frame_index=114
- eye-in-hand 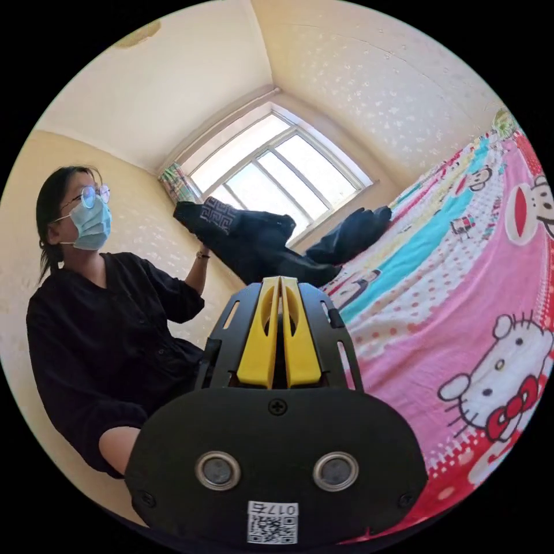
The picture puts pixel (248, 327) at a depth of 80 mm.
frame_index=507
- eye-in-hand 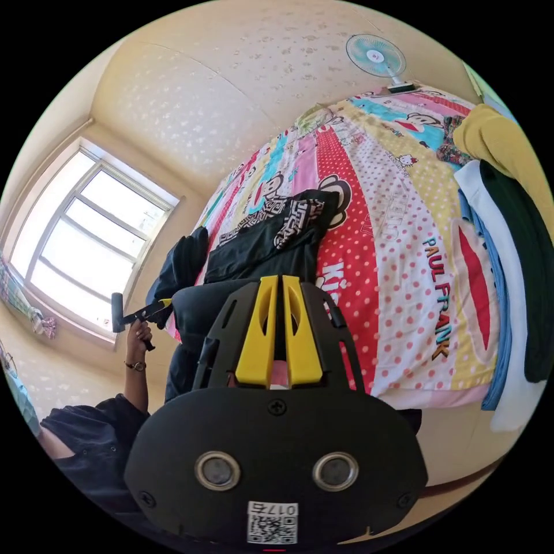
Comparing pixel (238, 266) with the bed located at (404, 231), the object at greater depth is pixel (238, 266).
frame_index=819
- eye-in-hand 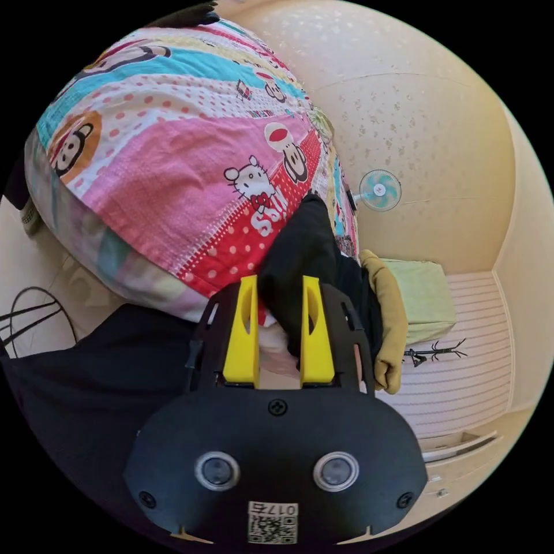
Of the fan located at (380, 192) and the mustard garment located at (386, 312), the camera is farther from the fan.
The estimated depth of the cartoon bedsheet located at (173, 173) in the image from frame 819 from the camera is 100 mm.
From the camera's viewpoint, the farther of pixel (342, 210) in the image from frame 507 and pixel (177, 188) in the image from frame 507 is pixel (177, 188) in the image from frame 507.
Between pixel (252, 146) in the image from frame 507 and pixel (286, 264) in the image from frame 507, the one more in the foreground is pixel (286, 264) in the image from frame 507.
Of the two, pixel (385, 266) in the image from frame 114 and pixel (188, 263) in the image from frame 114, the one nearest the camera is pixel (385, 266) in the image from frame 114.
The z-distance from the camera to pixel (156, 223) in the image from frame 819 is 100 mm.
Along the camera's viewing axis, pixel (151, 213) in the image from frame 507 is 1599 mm out.
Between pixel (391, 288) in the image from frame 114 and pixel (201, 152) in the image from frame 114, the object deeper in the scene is pixel (201, 152) in the image from frame 114.
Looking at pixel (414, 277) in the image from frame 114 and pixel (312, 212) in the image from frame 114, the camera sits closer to pixel (414, 277) in the image from frame 114.
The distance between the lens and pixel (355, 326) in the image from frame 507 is 194 mm.
